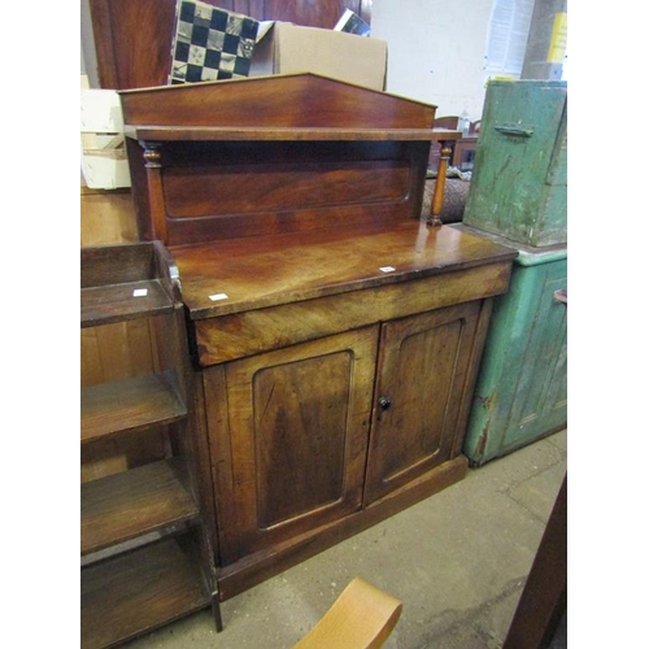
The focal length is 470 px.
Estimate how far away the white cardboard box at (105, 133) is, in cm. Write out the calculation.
Edges: (104, 89), (105, 190)
Physical size ≈ 28.6 cm
Apparent size = √((105 - 104)² + (190 - 89)²) = 101 px
Depth = focal length · physical size / apparent size = 470 · 28.6 / 101 = 133.1 cm
